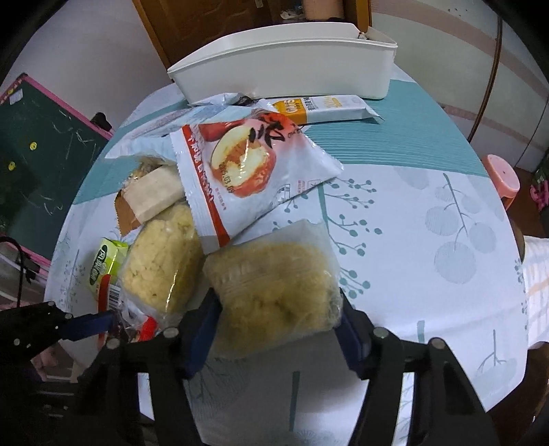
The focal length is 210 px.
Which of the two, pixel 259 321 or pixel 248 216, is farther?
pixel 248 216

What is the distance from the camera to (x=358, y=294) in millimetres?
120

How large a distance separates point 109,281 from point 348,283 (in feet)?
0.642

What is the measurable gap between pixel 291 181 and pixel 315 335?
103 mm

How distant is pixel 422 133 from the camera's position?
0.171 metres

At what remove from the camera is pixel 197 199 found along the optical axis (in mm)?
120

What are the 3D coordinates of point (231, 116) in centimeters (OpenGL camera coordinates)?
(-4.7, 12.7, -19.4)

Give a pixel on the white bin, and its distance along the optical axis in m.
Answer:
(284, 72), 0.199 m

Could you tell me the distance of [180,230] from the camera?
0.132 meters

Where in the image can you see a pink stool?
(503, 175)

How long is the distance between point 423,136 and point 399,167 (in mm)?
74

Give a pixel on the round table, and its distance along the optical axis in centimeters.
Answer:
(428,212), 13.3 centimeters

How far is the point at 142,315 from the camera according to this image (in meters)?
0.120

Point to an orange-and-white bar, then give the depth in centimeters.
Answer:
[325,107], 18.0 centimeters

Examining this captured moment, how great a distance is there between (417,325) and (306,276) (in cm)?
8.5

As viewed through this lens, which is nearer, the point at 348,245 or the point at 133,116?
the point at 348,245

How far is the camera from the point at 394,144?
0.170m

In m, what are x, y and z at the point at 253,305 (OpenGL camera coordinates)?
(-0.010, -0.033, -0.095)

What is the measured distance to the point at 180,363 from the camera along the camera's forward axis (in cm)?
6.1

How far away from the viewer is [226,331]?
98mm

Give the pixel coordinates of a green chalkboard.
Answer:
(37, 165)

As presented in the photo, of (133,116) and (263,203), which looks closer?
(263,203)

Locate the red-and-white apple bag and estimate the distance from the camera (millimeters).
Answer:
[247, 171], 110 millimeters
